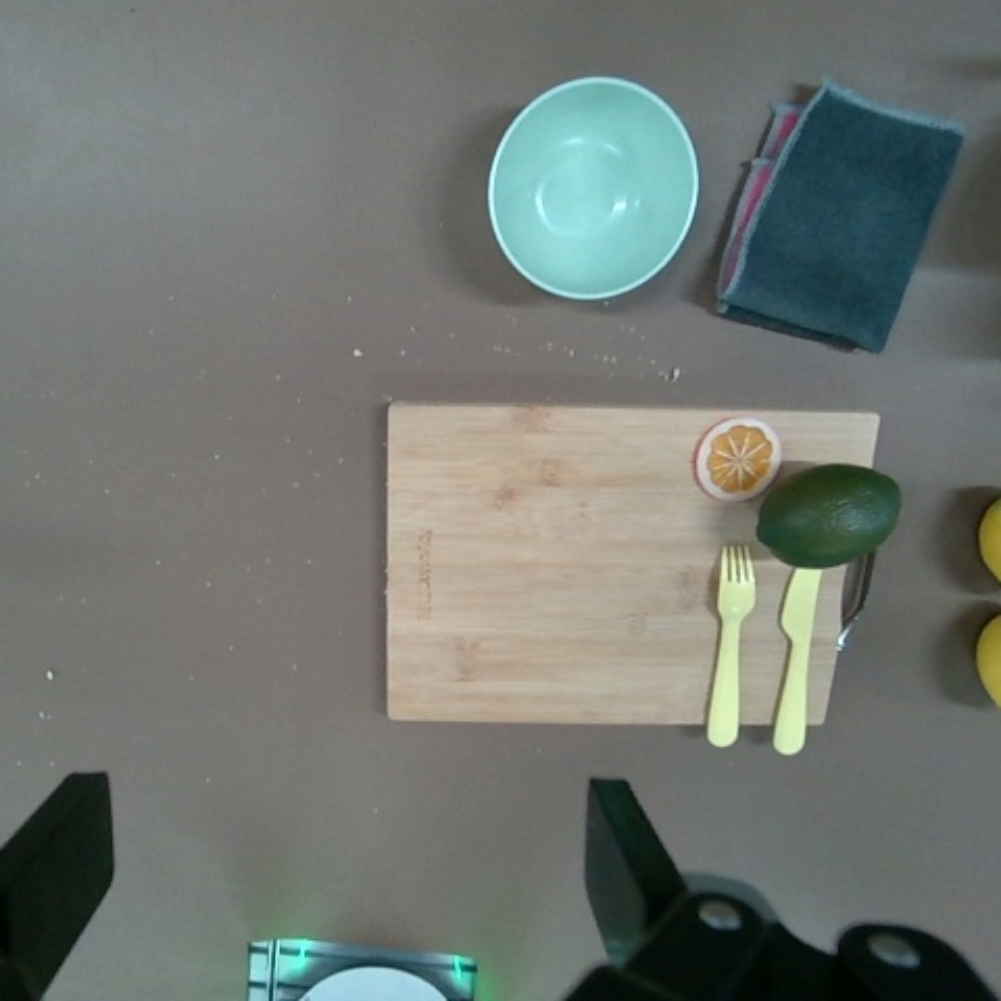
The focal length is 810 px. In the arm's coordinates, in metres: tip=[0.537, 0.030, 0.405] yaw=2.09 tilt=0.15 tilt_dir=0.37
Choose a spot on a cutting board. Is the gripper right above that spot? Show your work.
Cutting board: pixel (572, 566)
Where the gripper would land: (401, 439)
Error right in the image ≈ 0.119 m
Error up in the image ≈ -0.091 m
Image right, in the arm's axes = (cos(yaw), sin(yaw)) = (cos(2.09), sin(2.09)) = (-0.496, 0.868)
Image up, in the arm's axes = (-sin(yaw), cos(yaw)) = (-0.868, -0.496)
Move = error right * image right + error up * image up = 0.119 * (-0.496, 0.868) + (-0.091) * (-0.868, -0.496) = (0.020, 0.148) m
Target = tip + move = (0.537, 0.030) + (0.020, 0.148) = (0.557, 0.178) m
Distance to move = sqrt(0.020^2 + 0.148^2) = 0.149 m
Lined up (within 0.02 m)? 0.149 >= 0.02, so no
